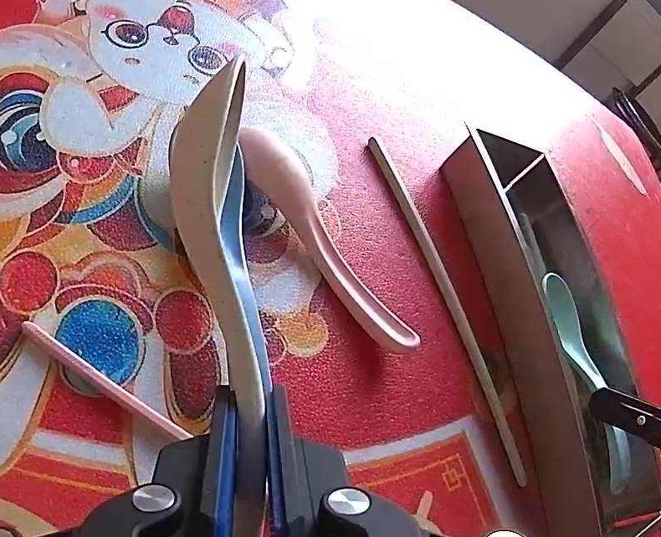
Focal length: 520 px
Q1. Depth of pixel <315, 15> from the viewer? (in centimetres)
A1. around 38.1 centimetres

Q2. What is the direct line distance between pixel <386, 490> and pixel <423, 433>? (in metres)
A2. around 0.036 metres

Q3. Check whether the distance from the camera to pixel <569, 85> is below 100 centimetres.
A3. yep

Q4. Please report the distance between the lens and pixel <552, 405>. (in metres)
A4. around 0.257 metres

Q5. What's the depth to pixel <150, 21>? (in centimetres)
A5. around 28.2 centimetres

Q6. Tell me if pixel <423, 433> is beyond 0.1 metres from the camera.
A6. yep

